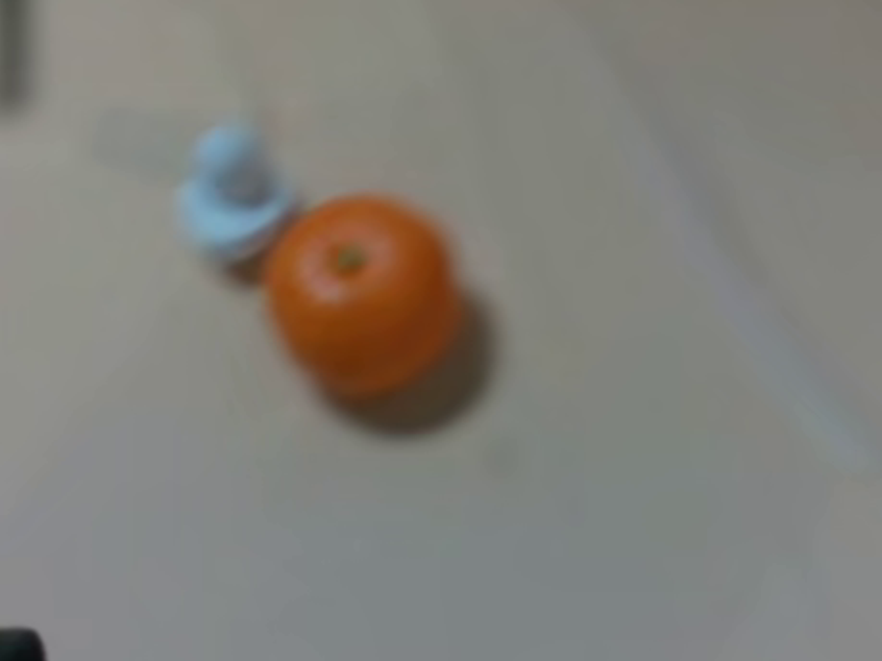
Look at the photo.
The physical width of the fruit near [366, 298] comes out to 7 centimetres.
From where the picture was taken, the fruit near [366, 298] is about 42 centimetres away.
